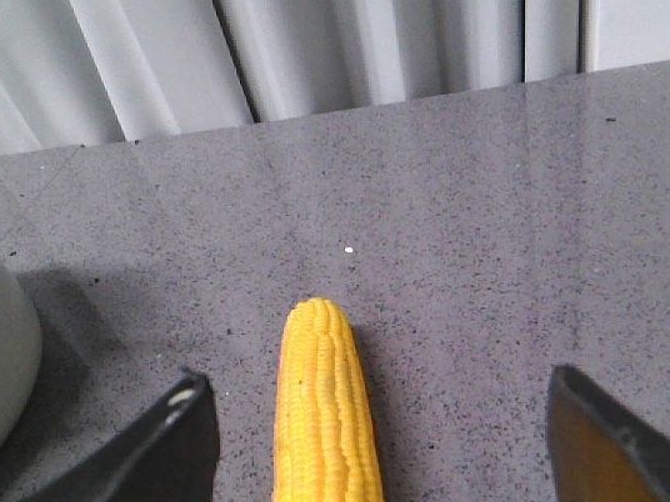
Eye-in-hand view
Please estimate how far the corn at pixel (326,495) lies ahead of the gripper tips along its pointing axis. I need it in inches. 4.2in
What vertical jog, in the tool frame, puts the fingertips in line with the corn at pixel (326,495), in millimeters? Down: 119mm
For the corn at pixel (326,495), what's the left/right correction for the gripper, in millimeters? Left: 20mm
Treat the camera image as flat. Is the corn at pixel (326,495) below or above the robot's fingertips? Below
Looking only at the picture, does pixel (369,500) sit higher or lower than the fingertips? Lower
